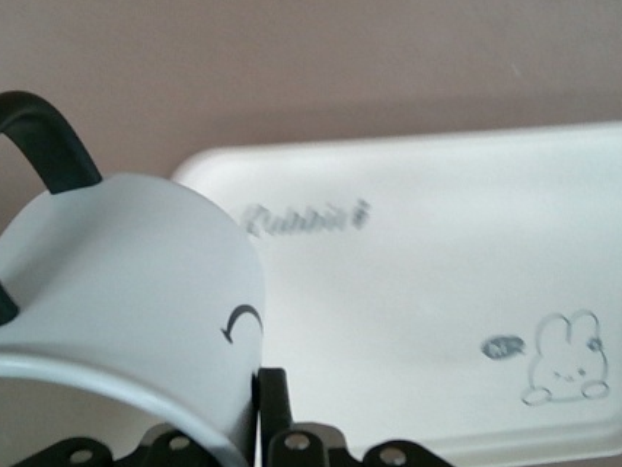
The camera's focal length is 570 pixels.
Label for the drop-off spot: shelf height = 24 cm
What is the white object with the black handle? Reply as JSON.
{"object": "cup"}
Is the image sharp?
No, it looks rather soft and grainy, and the lettering is blurry.
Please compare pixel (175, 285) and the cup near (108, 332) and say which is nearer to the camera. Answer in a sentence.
The cup near (108, 332) is nearer the lens.
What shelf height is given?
24 cm
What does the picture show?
A white cup with a dark handle is at the gripper's black fingers, in front of a white tray decorated with a bunny drawing and lettering.
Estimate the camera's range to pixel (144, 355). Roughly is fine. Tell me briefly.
Roughly 5 inches.
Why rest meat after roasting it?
Resting lets the juices settle, so less runs out when the meat is cut.
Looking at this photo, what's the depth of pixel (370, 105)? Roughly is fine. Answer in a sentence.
It's roughly 13 inches from the lens.
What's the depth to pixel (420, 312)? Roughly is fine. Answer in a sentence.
It's roughly 14 inches from the lens.
